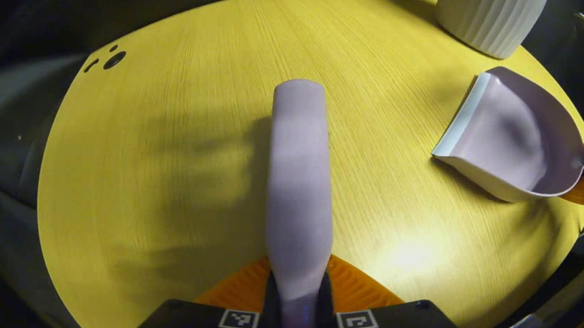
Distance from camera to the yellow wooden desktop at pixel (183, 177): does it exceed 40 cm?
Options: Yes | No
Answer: No
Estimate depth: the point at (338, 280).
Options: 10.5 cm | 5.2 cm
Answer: 10.5 cm
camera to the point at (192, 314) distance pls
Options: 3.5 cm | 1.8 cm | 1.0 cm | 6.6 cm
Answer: 6.6 cm
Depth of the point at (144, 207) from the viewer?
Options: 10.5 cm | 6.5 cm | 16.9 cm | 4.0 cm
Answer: 16.9 cm
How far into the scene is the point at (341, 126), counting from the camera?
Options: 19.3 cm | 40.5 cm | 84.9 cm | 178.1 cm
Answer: 19.3 cm
